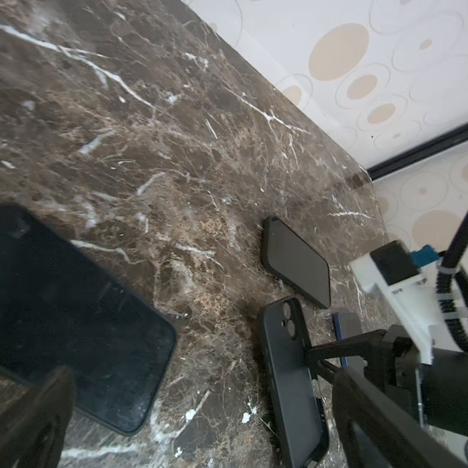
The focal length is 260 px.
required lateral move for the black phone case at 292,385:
right
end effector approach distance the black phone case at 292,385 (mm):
112
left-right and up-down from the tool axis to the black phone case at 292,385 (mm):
95 to the right / 161 down
